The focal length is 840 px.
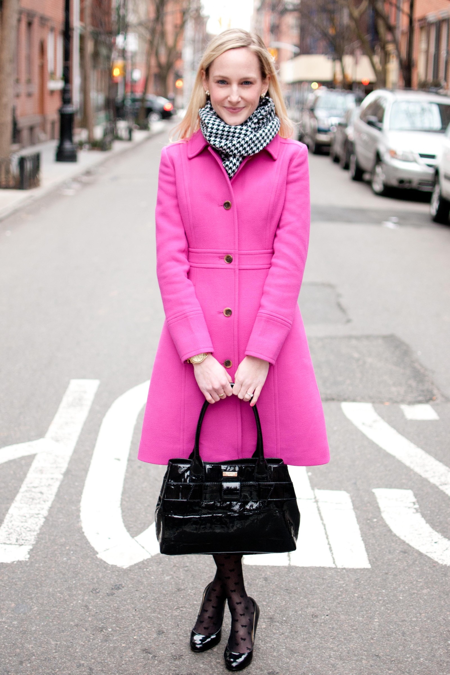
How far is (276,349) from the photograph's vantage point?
8.67 feet

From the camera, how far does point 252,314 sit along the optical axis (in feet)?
8.88

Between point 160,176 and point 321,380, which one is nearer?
point 160,176

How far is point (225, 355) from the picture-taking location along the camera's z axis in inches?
107

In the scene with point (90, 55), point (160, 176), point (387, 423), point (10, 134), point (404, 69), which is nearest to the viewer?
point (160, 176)

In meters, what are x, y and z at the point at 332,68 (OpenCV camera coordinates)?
(8.18, -20.56, 64.00)

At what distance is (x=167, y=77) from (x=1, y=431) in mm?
58349

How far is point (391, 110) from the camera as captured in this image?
16766 millimetres

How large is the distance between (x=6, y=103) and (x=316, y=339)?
11228 millimetres

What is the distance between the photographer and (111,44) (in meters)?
31.2

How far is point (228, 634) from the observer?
307 centimetres

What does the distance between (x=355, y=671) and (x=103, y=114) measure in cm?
4607

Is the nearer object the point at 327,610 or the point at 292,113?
the point at 327,610

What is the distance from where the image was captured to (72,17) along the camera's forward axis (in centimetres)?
3138

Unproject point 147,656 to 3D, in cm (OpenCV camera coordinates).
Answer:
(-27, 110, 289)

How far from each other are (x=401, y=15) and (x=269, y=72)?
147 ft

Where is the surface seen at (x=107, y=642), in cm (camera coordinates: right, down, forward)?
(-42, 108, 296)

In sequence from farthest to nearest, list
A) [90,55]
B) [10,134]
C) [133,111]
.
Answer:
[133,111]
[90,55]
[10,134]

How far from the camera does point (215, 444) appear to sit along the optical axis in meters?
2.76

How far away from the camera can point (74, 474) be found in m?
4.39

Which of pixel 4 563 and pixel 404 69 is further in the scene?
pixel 404 69

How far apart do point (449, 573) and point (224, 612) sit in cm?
101

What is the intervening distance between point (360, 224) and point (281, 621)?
11.0 m
